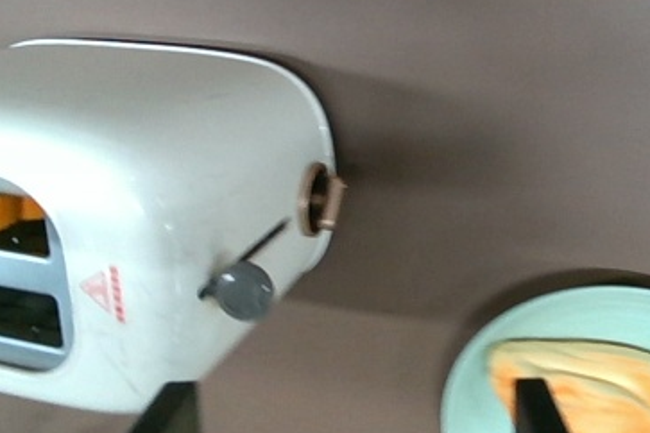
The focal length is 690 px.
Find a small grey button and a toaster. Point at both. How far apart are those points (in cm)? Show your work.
Small grey button: at (248, 290), depth ≈ 26.4 cm
Toaster: at (74, 215), depth ≈ 25.3 cm
Gap in the image plane ≈ 6.8 cm
Depth gap = 26.4 - 25.3 = 1.1 cm
Distance = sqrt(gap in the image plane^2 + depth gap^2) = sqrt(6.8^2 + 1.1^2) = 6.9 cm
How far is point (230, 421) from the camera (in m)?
0.481
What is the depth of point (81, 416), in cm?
52.1
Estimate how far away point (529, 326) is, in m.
0.391
